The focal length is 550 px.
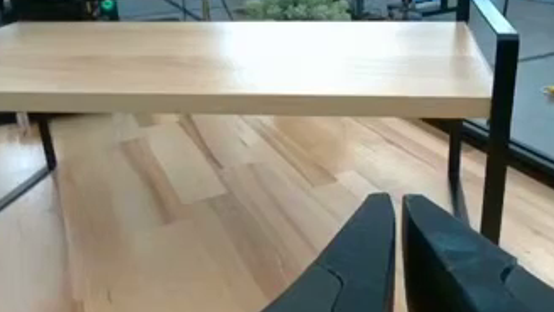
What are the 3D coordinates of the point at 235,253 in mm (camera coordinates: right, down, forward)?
(-29, 72, 417)

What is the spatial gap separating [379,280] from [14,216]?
48.8 cm

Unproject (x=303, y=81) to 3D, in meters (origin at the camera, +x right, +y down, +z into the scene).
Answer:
(0.015, -0.042, 0.306)

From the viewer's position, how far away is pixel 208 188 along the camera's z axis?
1.689ft

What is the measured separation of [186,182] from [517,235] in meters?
0.30

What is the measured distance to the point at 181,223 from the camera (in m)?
0.46

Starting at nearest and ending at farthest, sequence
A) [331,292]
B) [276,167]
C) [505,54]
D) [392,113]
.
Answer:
[331,292] → [505,54] → [392,113] → [276,167]

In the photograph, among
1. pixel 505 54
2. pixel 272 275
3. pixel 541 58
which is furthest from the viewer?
pixel 541 58

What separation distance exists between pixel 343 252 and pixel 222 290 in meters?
0.31

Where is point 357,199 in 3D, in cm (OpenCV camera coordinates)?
(7.1, 3.8, 47.4)

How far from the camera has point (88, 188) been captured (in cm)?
53.6

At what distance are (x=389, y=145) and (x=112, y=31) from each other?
29.0 centimetres

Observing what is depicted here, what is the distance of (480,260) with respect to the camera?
0.07 m

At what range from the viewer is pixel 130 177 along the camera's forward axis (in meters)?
0.55

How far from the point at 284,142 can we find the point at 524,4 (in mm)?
5171

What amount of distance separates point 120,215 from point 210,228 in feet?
0.27

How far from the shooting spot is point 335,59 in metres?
0.34

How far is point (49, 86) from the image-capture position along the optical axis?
0.33m

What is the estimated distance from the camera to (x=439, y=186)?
482 mm

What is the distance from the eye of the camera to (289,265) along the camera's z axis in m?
0.40

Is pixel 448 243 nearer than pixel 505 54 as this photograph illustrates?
Yes

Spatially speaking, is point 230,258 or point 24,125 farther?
point 24,125

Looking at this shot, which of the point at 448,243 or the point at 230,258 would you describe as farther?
the point at 230,258
